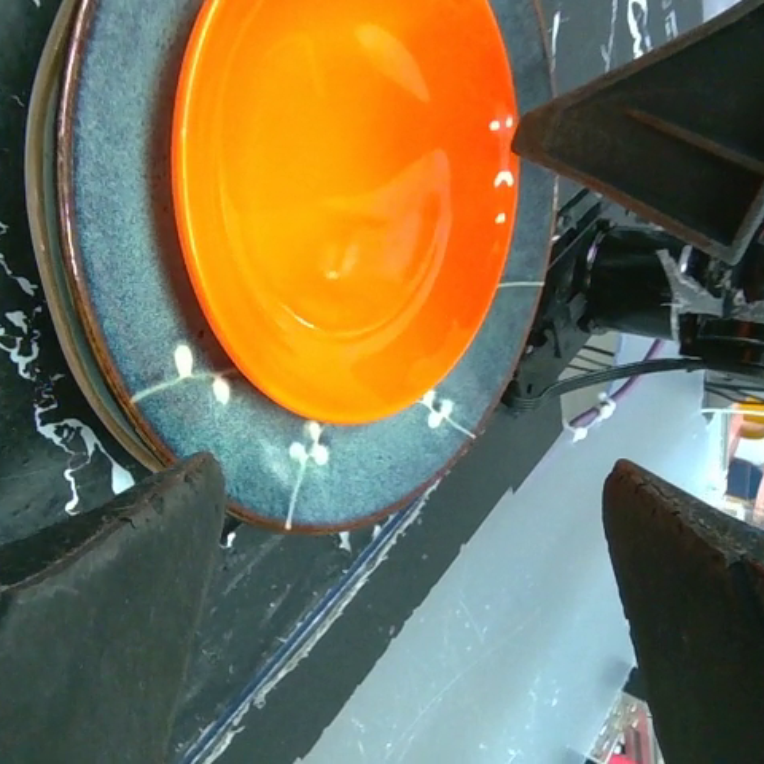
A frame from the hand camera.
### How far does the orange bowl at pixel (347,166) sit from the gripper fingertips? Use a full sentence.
The distance from the fingertips to the orange bowl at pixel (347,166) is 5 inches.

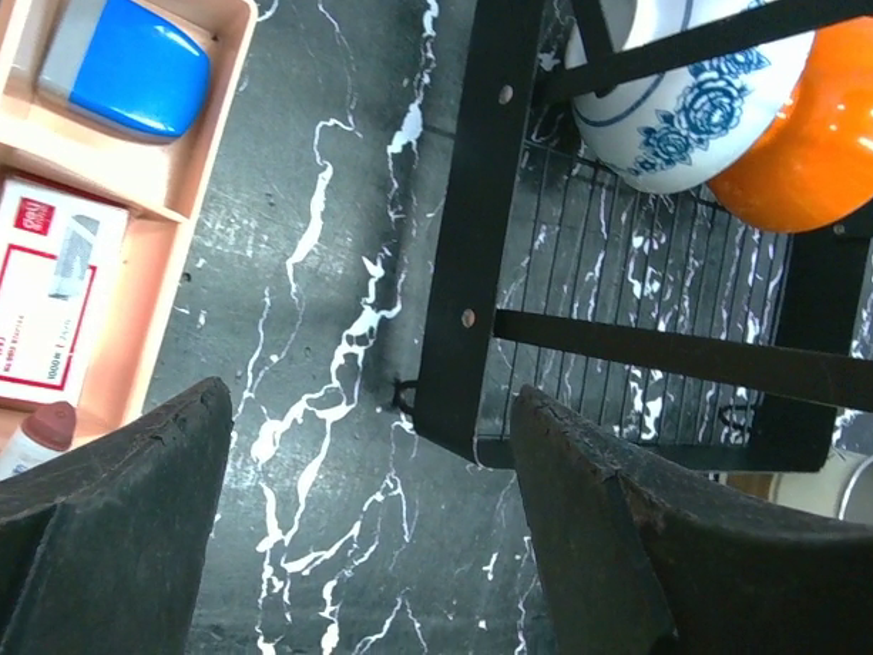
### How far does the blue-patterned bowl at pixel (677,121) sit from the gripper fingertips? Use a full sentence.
The distance from the fingertips to the blue-patterned bowl at pixel (677,121) is 8 inches.

